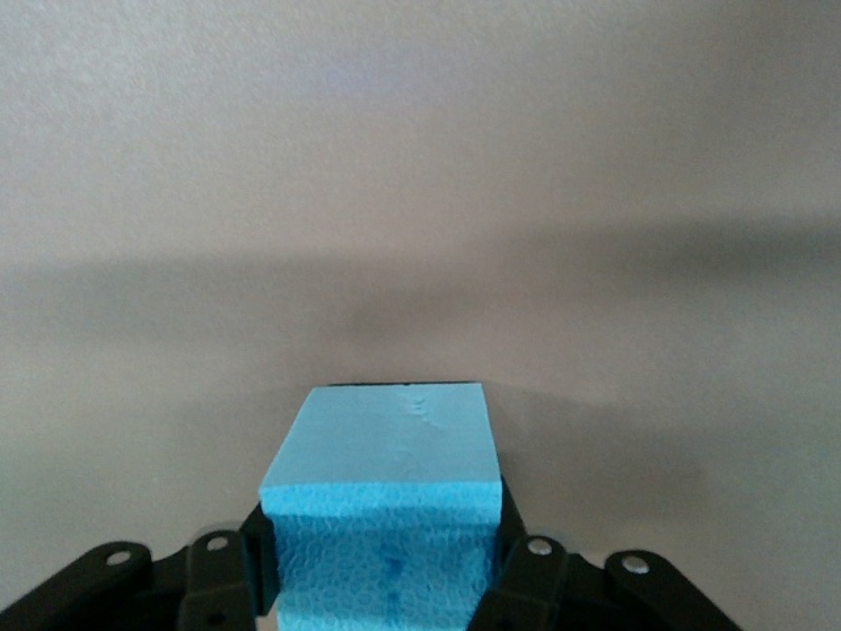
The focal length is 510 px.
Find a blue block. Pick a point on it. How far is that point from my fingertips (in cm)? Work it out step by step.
Where the fingertips would meet: pixel (392, 513), depth ~ 16.4 cm
Blue block: pixel (381, 489), depth ~ 11.9 cm
Forward = object depth - fingertip depth = 11.9 - 16.4 = -4.5 cm
Right of the fingertips ~ 0.0 cm
Down from the fingertips ~ -2.3 cm
Total distance = sqrt(forward**2 + right**2 + down**2) = sqrt((-4.5)**2 + 0.0**2 + (-2.3)**2) = 5.1 cm
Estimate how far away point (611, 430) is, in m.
0.183
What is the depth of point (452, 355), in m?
0.177
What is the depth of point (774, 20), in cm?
14.0
